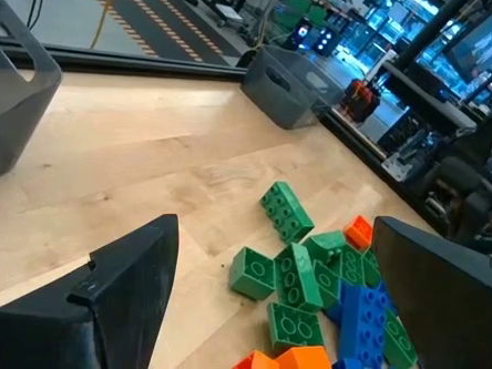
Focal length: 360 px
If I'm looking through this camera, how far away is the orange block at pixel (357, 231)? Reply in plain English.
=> It's roughly 44.3 centimeters from the lens.
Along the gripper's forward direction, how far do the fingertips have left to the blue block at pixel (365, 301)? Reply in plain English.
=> Something like 16.4 centimeters.
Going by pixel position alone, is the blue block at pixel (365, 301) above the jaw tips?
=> No.
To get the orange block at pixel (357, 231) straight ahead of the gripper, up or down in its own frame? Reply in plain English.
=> Move the gripper down.
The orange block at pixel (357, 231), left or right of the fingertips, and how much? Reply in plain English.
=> I'd say 13.2 centimeters right.
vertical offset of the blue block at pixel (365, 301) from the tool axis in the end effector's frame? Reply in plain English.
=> I'd say 16.1 centimeters down.
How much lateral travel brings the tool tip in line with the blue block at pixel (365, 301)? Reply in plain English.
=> Probably 9.9 centimeters right.
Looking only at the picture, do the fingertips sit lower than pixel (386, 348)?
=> No.
